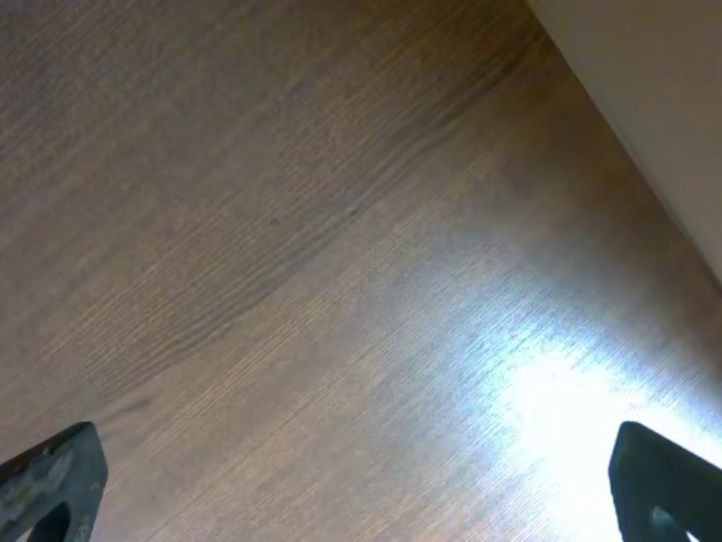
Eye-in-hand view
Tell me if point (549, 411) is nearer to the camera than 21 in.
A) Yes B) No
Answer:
A
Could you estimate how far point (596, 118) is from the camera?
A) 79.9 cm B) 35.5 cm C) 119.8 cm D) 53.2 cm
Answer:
B
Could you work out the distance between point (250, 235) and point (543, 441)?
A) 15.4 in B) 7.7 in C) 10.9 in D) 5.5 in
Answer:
C
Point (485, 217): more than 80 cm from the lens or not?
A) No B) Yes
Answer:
A
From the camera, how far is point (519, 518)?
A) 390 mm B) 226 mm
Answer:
A
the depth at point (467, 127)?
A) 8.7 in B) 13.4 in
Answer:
B
